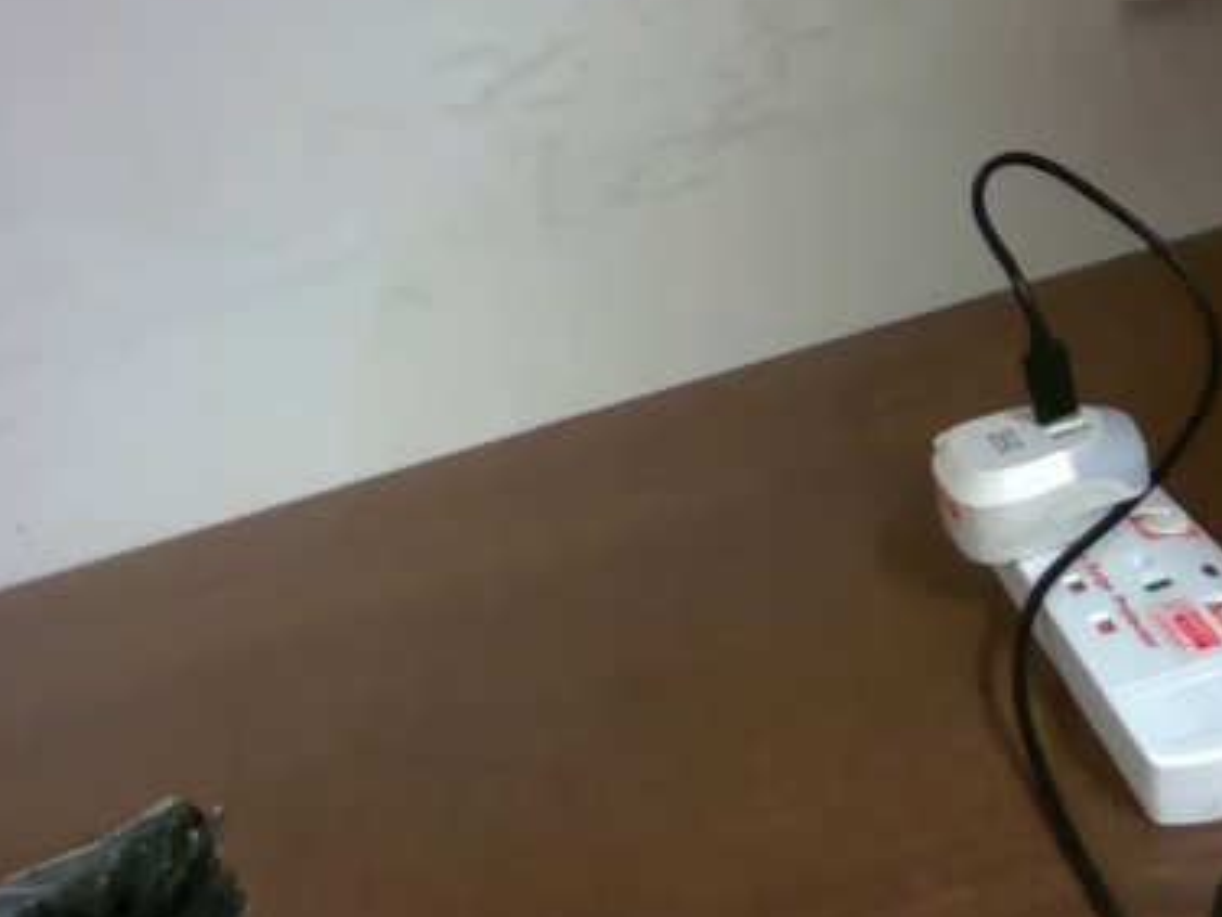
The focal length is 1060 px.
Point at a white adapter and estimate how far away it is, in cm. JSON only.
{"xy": [1028, 479], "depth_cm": 35.3}
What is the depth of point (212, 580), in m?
0.564
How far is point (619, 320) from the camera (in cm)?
60.9
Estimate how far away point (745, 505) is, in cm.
49.3
